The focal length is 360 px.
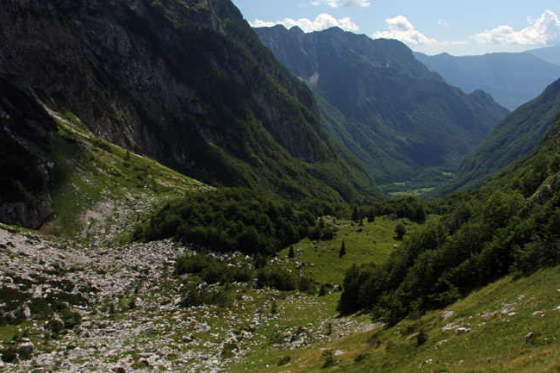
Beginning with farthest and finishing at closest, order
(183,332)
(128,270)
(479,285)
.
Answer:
(128,270)
(183,332)
(479,285)

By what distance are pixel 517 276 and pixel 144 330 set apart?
4779cm

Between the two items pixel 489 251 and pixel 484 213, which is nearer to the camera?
pixel 489 251

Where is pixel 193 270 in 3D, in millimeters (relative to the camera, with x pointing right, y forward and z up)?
(-18600, 77752, -18389)

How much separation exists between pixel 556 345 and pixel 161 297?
2348 inches

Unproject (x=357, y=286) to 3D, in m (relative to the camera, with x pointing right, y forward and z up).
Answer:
(13.17, 58.79, -17.08)

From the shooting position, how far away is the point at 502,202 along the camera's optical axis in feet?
171

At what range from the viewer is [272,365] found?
1589 inches

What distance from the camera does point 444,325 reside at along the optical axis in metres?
29.8

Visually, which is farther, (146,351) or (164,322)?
(164,322)

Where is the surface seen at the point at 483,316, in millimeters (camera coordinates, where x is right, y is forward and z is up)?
(16442, 27182, -10528)

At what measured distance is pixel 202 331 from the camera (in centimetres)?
5258

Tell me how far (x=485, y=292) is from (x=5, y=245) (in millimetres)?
72228

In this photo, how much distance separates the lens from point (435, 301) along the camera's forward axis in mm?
40740

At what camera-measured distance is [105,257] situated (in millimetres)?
80694

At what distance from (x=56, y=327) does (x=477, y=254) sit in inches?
2130

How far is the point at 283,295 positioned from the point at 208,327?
2199cm

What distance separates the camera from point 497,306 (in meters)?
28.2

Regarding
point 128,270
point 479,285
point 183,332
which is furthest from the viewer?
point 128,270

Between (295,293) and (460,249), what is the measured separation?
39007 millimetres

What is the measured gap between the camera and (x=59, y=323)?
47175 millimetres

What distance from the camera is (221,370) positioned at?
136 ft

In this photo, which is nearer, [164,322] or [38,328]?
[38,328]
